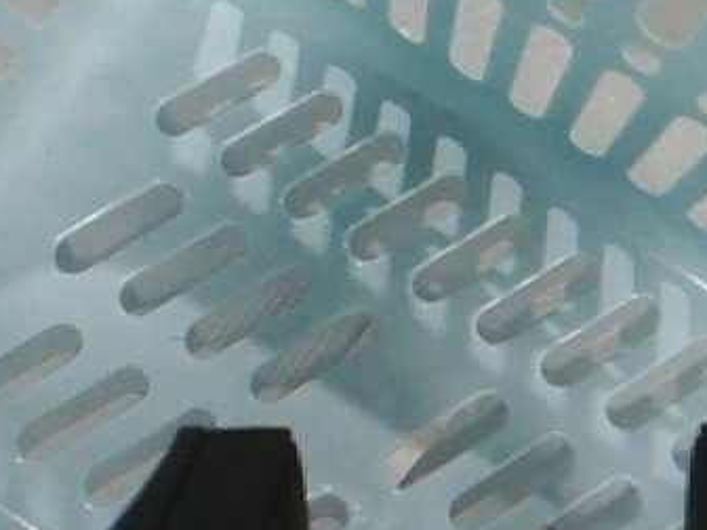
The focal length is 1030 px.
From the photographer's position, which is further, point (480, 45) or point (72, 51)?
point (72, 51)

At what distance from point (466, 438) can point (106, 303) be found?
4.21 inches

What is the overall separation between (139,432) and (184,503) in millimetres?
200

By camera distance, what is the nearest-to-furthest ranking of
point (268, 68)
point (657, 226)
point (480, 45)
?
1. point (480, 45)
2. point (657, 226)
3. point (268, 68)

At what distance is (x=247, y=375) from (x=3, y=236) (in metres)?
0.08

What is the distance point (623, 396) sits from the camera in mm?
288

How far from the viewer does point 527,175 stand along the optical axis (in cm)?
29.5

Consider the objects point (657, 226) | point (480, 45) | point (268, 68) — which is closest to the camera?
point (480, 45)

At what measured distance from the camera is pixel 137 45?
0.31 metres

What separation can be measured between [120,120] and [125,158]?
0.01 metres

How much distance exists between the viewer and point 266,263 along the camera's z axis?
0.30 meters

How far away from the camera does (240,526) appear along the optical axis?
0.320 ft

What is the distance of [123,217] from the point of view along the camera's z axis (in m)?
0.30

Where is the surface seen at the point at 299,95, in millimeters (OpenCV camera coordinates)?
(-16, -49, 304)

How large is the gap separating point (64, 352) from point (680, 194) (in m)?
0.17

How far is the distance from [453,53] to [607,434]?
114 mm

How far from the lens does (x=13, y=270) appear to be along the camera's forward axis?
0.30m

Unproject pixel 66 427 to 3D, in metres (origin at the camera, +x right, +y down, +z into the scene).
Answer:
(-0.077, 0.044, 0.297)

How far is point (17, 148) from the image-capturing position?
300 millimetres

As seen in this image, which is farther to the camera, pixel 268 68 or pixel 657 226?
pixel 268 68

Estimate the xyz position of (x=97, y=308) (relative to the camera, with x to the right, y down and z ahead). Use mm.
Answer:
(-70, 12, 300)

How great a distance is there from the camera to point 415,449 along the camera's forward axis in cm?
29.0
